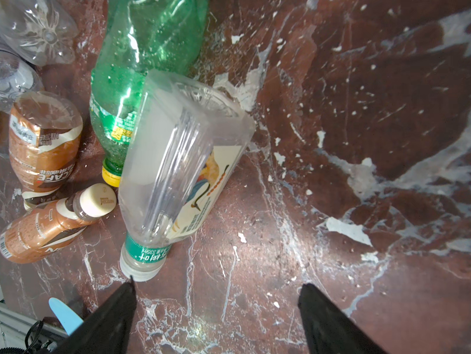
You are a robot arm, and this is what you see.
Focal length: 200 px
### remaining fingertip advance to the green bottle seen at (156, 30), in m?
0.074m.

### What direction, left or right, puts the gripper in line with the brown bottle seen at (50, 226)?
Left.

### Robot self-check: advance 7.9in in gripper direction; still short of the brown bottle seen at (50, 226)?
No.

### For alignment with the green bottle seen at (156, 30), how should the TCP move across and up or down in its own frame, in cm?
Left by 3.1cm, up by 10.7cm.

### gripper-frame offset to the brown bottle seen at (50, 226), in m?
Left by 0.177m, down by 0.054m, forward by 0.113m.

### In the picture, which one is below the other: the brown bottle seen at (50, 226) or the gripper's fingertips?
The gripper's fingertips.

